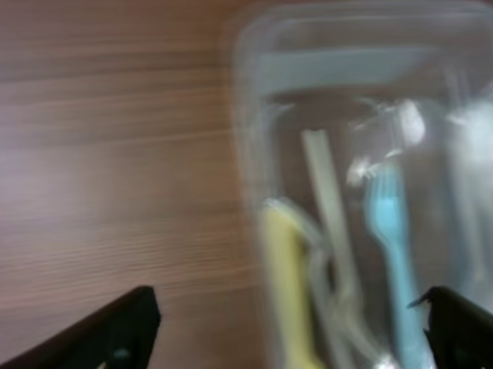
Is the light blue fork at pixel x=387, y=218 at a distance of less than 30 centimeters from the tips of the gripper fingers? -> Yes
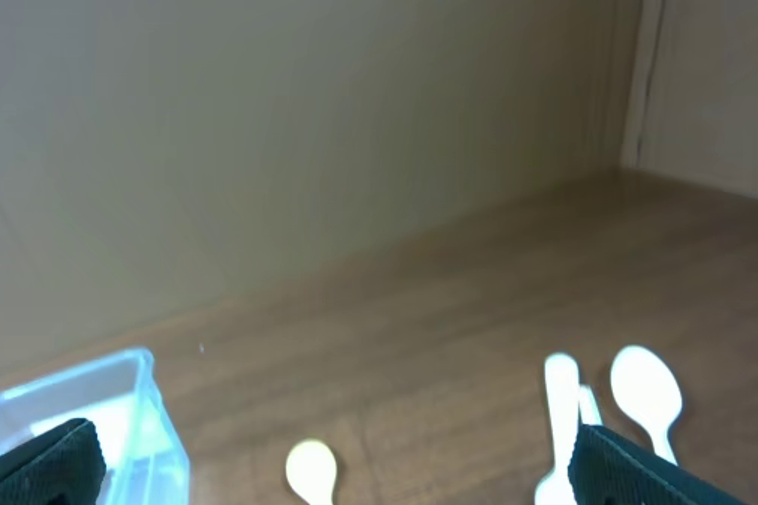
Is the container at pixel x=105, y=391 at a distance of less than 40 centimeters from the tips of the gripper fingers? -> Yes
